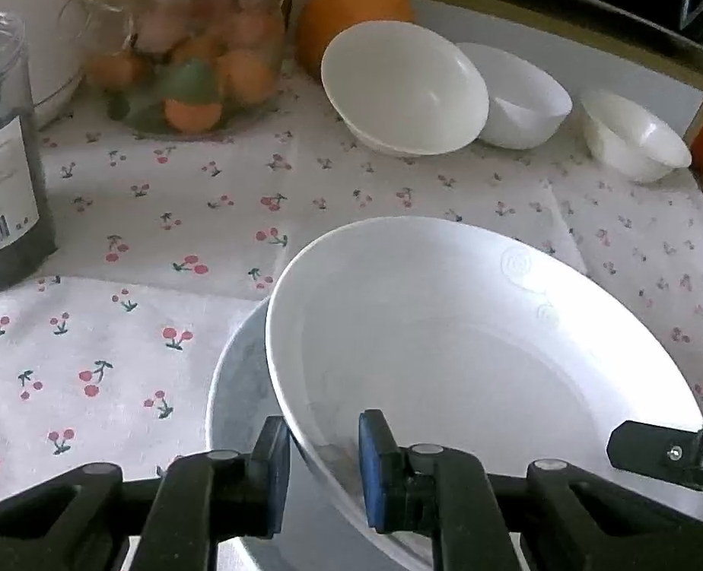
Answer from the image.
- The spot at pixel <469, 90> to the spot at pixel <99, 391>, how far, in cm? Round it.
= 31
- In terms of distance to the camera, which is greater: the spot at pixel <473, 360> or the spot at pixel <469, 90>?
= spot at pixel <469, 90>
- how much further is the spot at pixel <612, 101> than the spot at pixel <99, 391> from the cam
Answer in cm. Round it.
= 26
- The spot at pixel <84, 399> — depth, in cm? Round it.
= 21
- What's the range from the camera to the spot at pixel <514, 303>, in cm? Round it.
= 23
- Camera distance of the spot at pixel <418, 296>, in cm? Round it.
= 22
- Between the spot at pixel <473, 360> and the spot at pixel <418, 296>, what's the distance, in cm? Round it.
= 3
